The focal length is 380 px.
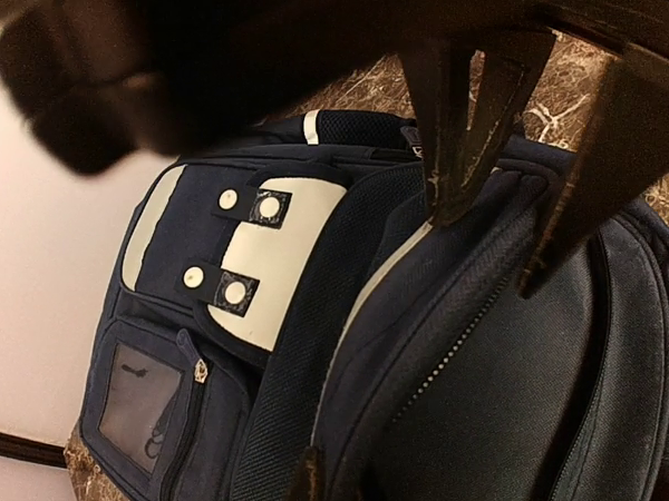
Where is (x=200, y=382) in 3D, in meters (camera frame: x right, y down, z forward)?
(-0.083, 0.082, 0.218)

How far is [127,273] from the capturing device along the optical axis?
27.7 centimetres

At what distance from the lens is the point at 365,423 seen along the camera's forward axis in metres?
0.08

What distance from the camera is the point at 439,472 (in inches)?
5.43

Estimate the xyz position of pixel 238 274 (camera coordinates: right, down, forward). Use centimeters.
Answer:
(-6.0, 1.5, 23.2)

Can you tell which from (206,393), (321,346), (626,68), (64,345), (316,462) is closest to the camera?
(626,68)

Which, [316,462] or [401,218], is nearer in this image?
[316,462]

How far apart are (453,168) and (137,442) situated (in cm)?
26.3

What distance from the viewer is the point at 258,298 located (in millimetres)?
220

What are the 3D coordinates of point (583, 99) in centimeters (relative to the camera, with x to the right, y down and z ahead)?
(21.6, -13.2, 26.6)

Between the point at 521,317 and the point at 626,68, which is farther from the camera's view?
the point at 521,317

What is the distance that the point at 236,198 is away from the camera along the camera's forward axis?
0.849ft

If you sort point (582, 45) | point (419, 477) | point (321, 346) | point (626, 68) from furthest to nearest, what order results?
1. point (582, 45)
2. point (321, 346)
3. point (419, 477)
4. point (626, 68)

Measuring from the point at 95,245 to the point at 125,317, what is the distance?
0.818 feet

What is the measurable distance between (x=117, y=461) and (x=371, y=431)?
0.789ft

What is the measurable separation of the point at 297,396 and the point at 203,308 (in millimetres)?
88

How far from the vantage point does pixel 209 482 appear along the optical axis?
0.19m

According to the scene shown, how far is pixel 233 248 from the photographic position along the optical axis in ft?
0.80

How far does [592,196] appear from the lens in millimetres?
66

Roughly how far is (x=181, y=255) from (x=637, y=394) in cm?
27.9

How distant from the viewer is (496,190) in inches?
4.66

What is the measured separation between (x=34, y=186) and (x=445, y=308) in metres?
0.50

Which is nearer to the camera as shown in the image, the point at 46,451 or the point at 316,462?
the point at 316,462
